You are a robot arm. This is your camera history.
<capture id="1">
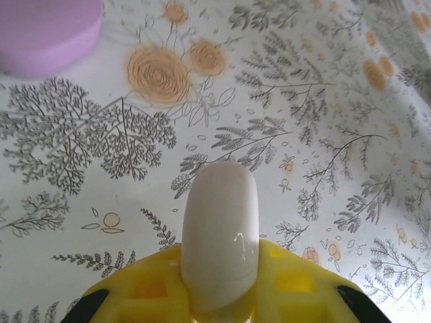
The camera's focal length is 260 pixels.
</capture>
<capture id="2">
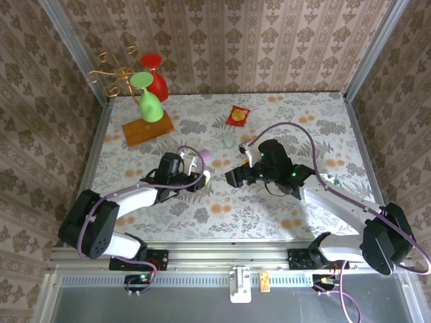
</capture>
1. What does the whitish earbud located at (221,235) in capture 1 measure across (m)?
0.020m
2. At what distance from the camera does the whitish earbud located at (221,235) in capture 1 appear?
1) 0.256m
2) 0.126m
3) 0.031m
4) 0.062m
4
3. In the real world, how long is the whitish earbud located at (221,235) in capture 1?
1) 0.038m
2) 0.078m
1
